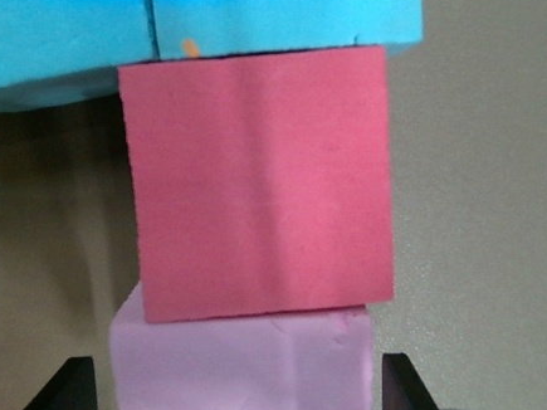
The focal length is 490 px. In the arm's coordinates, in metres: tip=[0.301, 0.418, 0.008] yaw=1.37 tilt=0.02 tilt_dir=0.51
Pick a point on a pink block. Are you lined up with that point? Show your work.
Pink block: pixel (245, 396)
Spot straight below the gripper: (239, 361)
Offset right in the picture ≈ 0.003 m
Offset up in the picture ≈ 0.015 m, ignoring height (the point only appears below the landing spot because of the viewpoint)
Picture right, in the arm's axes = (cos(yaw), sin(yaw)) = (cos(1.37), sin(1.37)) = (0.199, 0.980)
Picture up, in the arm's axes = (-sin(yaw), cos(yaw)) = (-0.980, 0.199)
Move = offset right × picture right + offset up × picture up = 0.003 × (0.199, 0.980) + 0.015 × (-0.980, 0.199) = (-0.014, 0.006) m
Goal = tip + move = (0.301, 0.418) + (-0.014, 0.006) = (0.287, 0.424) m
Length of the move = √((-0.014)² + 0.006²) = 0.015 m
Lined up (within 0.02 m)? 0.015 < 0.02, so yes
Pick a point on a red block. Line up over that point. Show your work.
Red block: pixel (259, 176)
Spot straight below the gripper: (239, 361)
Offset right in the picture ≈ 0.007 m
Offset up in the picture ≈ 0.069 m
Picture right, in the arm's axes = (cos(yaw), sin(yaw)) = (cos(1.37), sin(1.37)) = (0.199, 0.980)
Picture up, in the arm's axes = (-sin(yaw), cos(yaw)) = (-0.980, 0.199)
Move = offset right × picture right + offset up × picture up = 0.007 × (0.199, 0.980) + 0.069 × (-0.980, 0.199) = (-0.066, 0.021) m
Goal = tip + move = (0.301, 0.418) + (-0.066, 0.021) = (0.235, 0.439) m
Length of the move = √((-0.066)² + 0.021²) = 0.069 m
Lined up before the move (within 0.02 m)? 0.069 ≥ 0.02, so no
